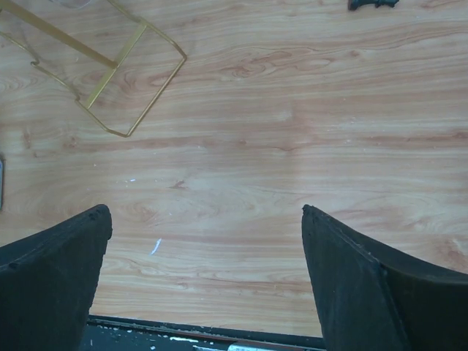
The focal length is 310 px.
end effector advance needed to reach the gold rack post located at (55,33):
23.9cm
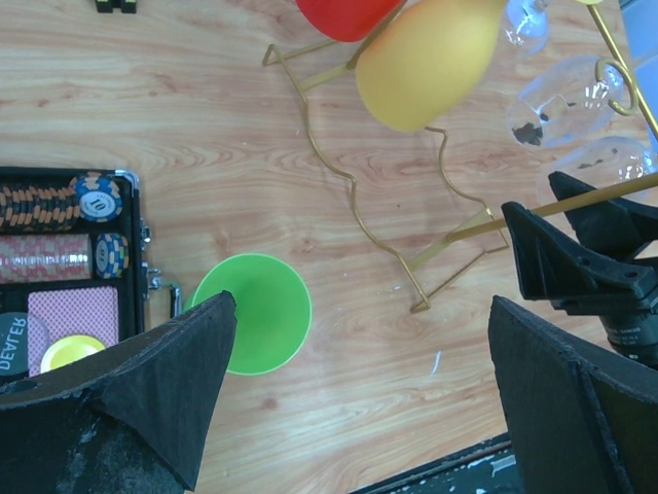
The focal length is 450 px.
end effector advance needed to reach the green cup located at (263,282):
11.2cm
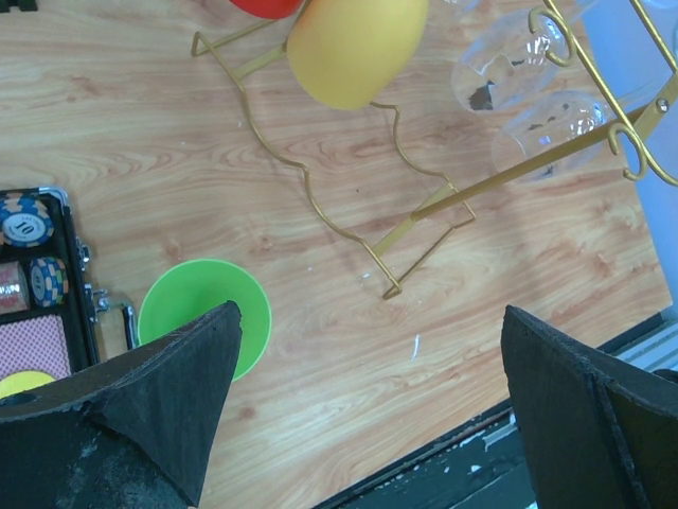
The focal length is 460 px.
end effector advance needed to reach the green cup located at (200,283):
10.2cm
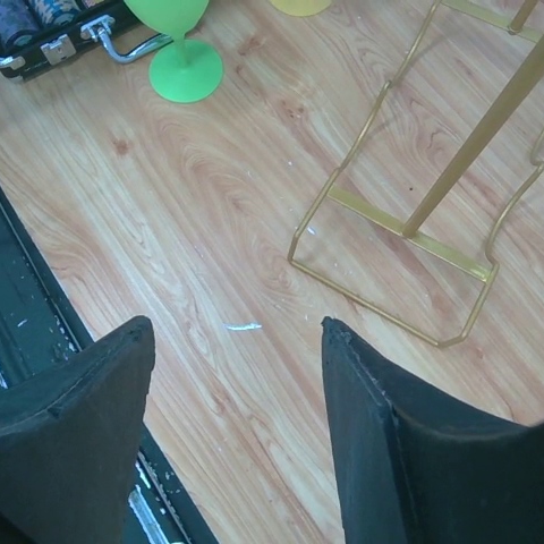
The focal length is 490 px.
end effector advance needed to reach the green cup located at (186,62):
38.7cm
